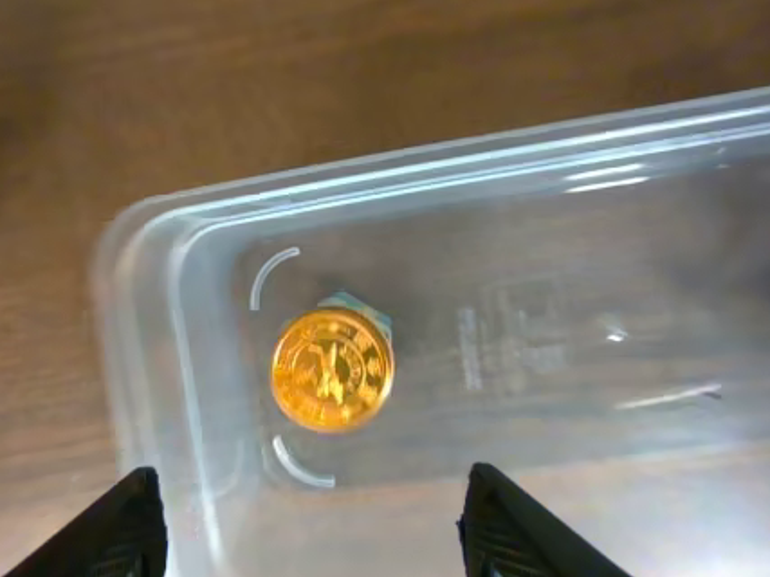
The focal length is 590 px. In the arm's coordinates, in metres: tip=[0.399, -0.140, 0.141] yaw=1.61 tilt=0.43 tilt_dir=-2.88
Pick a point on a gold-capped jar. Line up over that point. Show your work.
Gold-capped jar: at (330, 368)
Going straight down, the gripper lands at: (346, 384)
Gap right in the image ≈ -0.005 m
Gap up in the image ≈ 0.004 m
Image right, in the arm's axes = (cos(yaw), sin(yaw)) = (cos(1.61), sin(1.61)) = (-0.039, 0.999)
Image up, in the arm's axes = (-sin(yaw), cos(yaw)) = (-0.999, -0.039)
Move = gap right × image right + gap up × image up = -0.005 × (-0.039, 0.999) + 0.004 × (-0.999, -0.039) = (-0.004, -0.005) m
Goal = tip + move = (0.399, -0.140) + (-0.004, -0.005) = (0.395, -0.145) m
Length of the move = √((-0.004)² + (-0.005)²) = 0.006 m
Lined up to begin with (within 0.02 m)? 0.006 < 0.02, so yes
